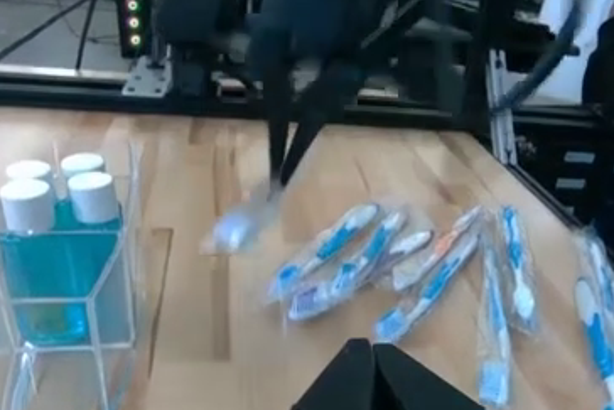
[request] Suppose the white cap @ [26, 196] gets bumped rightward in the photo. Does that move it toward the centre?
[reply] yes
[request] Which answer, left or right, is the true side of the gripper where the white cap @ [26, 196] sits in the camera view?
[reply] left
